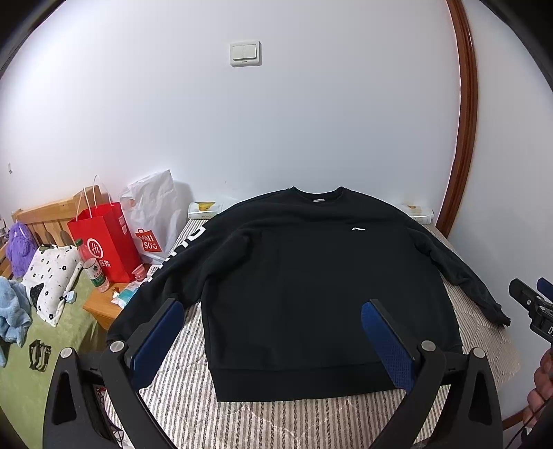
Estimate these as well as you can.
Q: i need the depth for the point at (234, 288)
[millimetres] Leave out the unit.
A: 406
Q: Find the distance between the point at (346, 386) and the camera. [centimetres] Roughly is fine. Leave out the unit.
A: 25
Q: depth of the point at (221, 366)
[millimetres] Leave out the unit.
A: 274
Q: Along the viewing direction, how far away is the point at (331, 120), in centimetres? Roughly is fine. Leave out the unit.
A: 56
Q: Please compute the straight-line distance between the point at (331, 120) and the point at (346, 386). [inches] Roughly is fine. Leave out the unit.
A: 26
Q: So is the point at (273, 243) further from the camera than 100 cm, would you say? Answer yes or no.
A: No
